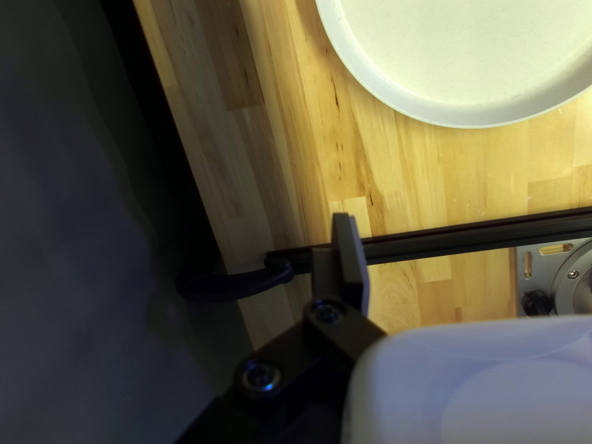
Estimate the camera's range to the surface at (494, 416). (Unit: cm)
approximately 6 centimeters
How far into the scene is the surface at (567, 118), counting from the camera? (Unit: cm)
approximately 36 centimeters
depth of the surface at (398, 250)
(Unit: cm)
approximately 41 centimeters
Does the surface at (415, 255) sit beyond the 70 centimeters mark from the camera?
no
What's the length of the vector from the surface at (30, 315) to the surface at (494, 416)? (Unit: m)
approximately 0.36 meters
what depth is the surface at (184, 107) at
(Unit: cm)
approximately 39 centimeters
